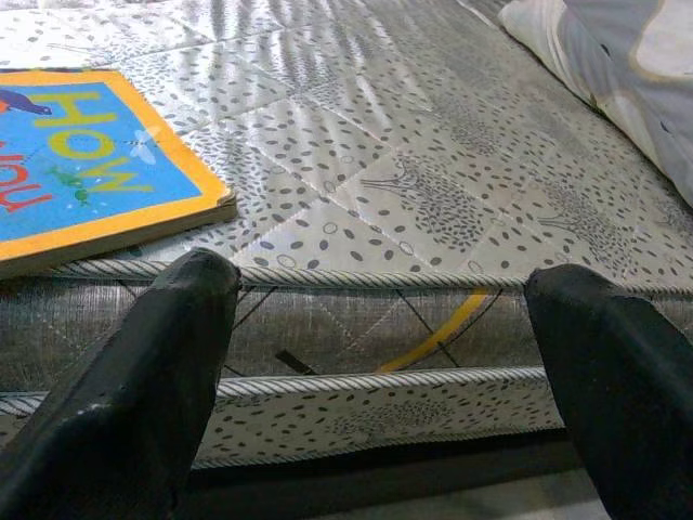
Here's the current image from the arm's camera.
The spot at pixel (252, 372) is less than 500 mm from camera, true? Yes
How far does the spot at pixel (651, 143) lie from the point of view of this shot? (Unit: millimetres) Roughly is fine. Close to 510 mm.
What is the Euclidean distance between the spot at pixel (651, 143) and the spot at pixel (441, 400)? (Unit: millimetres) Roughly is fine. approx 403 mm
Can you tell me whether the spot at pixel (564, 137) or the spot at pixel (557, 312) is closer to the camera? The spot at pixel (557, 312) sits closer.
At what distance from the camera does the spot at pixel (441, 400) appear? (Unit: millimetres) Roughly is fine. It's roughly 346 mm from the lens.
